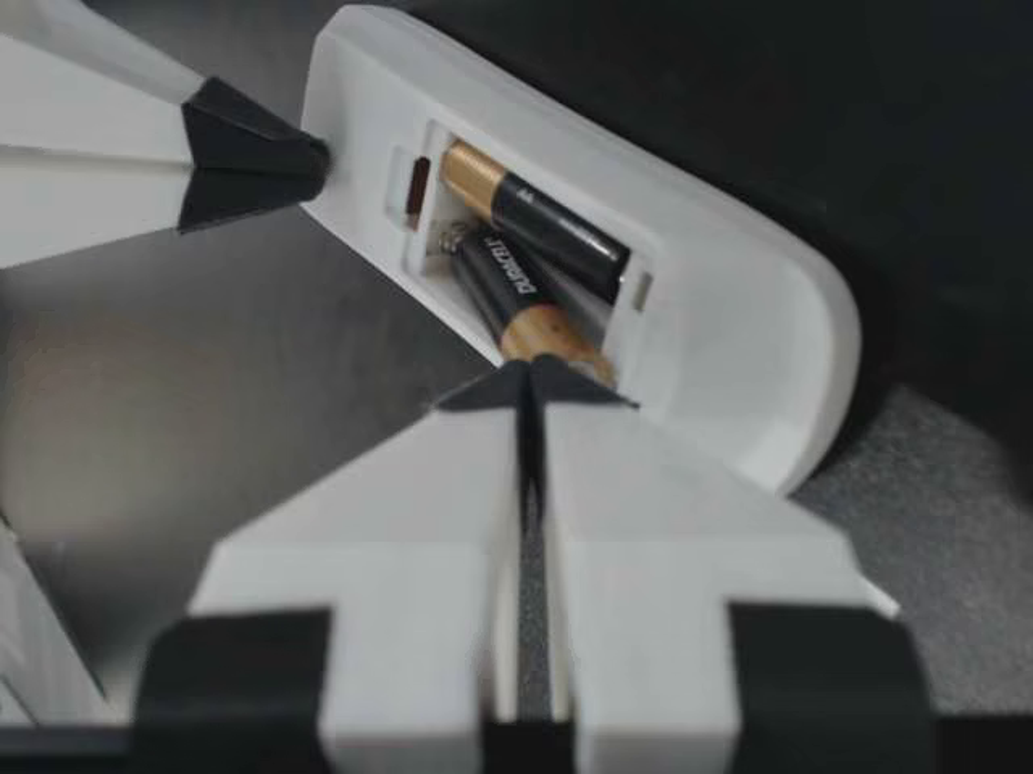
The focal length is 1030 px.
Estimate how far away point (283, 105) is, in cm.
28.3
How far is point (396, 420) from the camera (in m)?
0.266
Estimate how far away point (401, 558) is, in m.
0.067
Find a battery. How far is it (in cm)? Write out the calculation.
Location: (528, 326)
Endpoints: (492, 335), (549, 292)
Size in pixels = sqrt((549 - 492)^2 + (335 - 292)^2) = 71 px
Real size ≈ 1.3 cm
Distance = focal length * real size / size in pixels = 1030 * 1.3 / 71 = 18.9 cm
